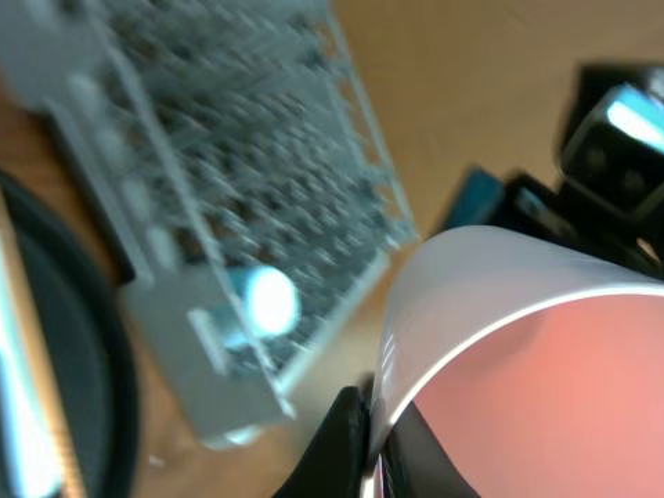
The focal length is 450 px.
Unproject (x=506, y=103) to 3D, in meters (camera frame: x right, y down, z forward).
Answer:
(0.333, -0.277, 0.824)

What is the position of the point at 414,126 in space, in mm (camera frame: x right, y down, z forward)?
(169, -248, 901)

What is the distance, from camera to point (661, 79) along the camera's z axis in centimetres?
23.7

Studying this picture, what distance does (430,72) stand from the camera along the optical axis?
858 mm

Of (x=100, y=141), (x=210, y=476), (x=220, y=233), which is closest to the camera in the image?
(x=100, y=141)

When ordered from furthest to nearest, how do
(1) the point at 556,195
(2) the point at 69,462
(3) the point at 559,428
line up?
(2) the point at 69,462
(1) the point at 556,195
(3) the point at 559,428

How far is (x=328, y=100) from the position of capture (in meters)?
0.754

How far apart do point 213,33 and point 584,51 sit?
2.052 feet

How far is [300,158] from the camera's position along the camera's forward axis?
674 millimetres

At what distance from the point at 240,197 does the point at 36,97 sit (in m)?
0.218

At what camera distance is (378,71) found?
892mm

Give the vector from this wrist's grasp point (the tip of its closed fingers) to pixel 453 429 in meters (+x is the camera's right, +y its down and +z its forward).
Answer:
(0.026, 0.017, 0.028)

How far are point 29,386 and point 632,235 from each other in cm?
36.8

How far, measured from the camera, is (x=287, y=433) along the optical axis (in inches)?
20.32

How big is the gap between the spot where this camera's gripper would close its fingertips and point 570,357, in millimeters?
58

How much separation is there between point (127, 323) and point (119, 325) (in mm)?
10

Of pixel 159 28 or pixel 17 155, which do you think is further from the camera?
pixel 159 28

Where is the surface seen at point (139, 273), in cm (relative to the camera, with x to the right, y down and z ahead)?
(-15.0, 1.9, 36.8)

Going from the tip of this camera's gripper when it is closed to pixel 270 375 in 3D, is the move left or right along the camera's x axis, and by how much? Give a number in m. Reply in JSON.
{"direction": "left", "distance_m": 0.056}

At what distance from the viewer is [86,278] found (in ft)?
1.140

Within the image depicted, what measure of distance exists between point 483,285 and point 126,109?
0.329 m

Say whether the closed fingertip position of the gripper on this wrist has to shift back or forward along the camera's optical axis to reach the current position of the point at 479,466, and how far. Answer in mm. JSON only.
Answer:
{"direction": "forward", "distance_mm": 21}

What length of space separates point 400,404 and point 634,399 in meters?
0.067

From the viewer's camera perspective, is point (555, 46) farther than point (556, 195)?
Yes

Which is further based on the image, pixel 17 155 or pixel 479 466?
pixel 17 155

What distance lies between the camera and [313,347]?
54.4 cm

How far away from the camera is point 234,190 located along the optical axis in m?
0.523
